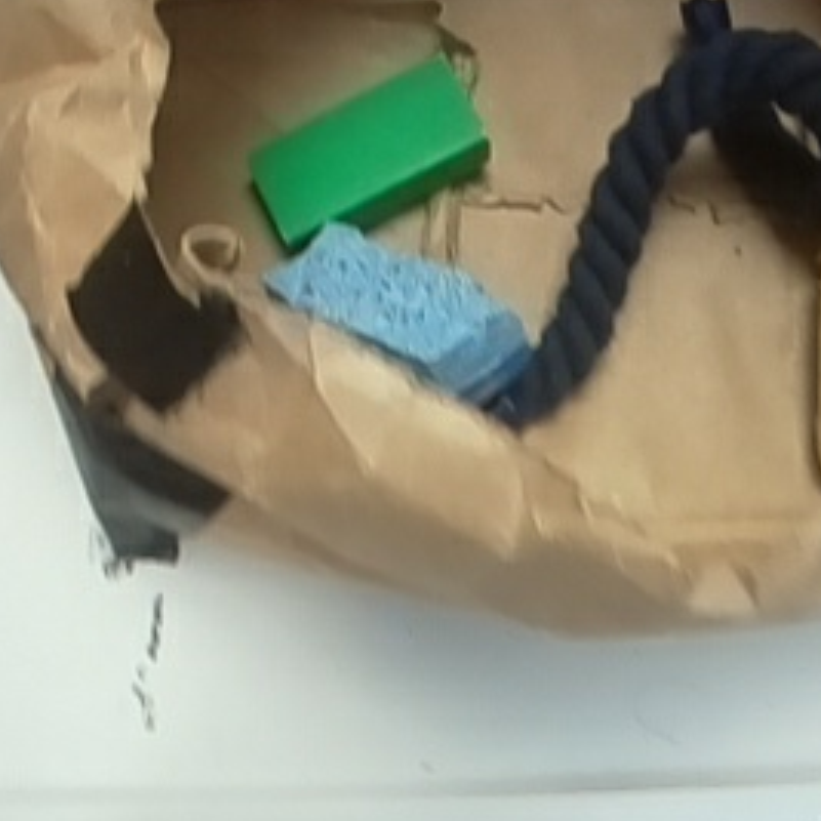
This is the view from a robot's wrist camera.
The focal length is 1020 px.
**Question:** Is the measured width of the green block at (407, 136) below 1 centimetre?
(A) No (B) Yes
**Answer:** (A)

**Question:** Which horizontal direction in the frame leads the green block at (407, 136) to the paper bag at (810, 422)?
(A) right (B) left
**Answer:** (A)

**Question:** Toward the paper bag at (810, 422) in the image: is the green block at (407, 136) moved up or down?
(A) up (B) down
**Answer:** (B)

